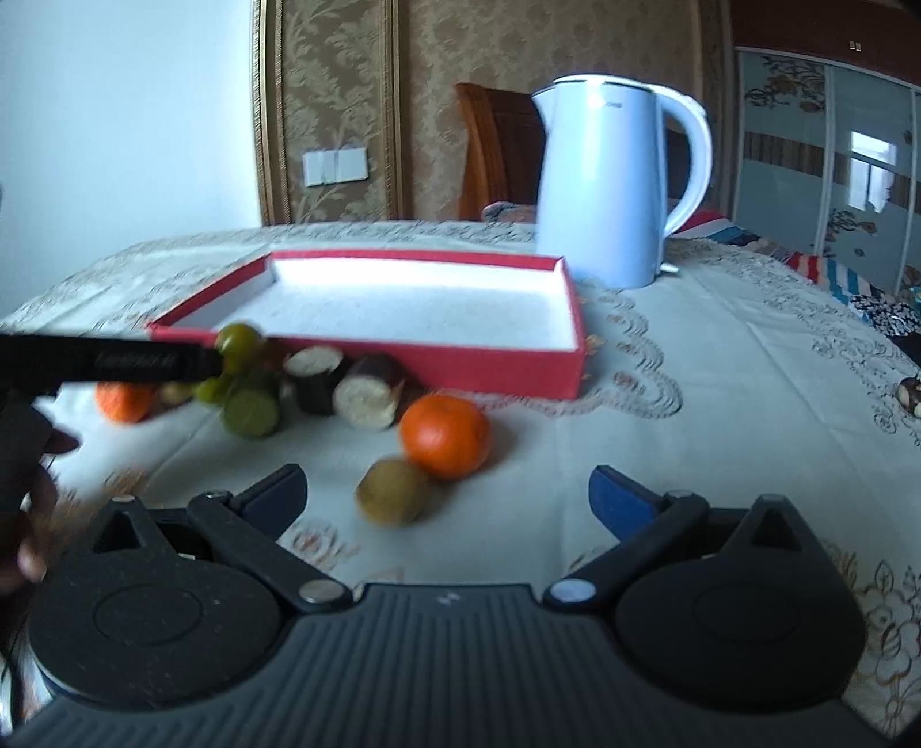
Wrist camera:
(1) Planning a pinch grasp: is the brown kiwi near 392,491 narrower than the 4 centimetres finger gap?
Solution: yep
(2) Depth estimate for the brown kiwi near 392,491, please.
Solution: Roughly 6.5 inches from the viewpoint.
